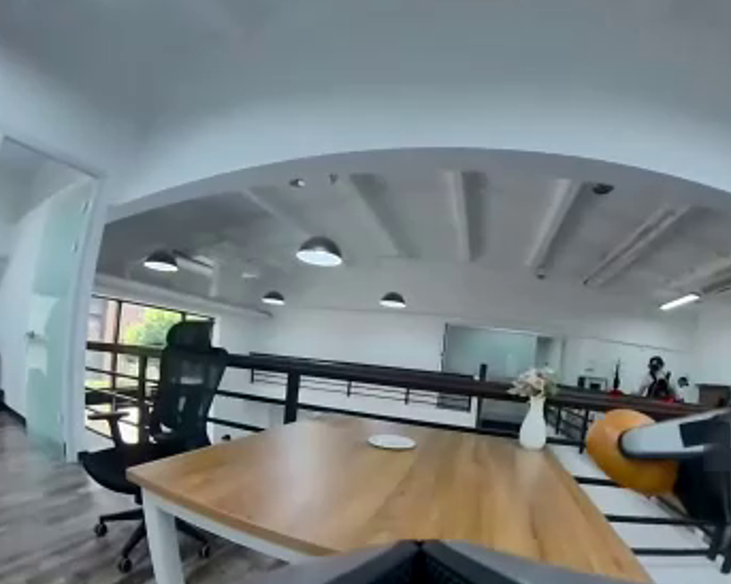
If I'm looking through this camera, how far away is the plate at (388, 444)? Tell me briefly.
0.96 metres from the camera.
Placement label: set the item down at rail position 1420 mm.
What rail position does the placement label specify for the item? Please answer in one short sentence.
The label specifies a rail position of 1420 mm.
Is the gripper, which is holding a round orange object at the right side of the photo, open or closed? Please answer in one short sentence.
The gripper appears to be closed on the orange object.
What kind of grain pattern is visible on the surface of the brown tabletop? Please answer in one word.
Wood
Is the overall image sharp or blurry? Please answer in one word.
Blurry
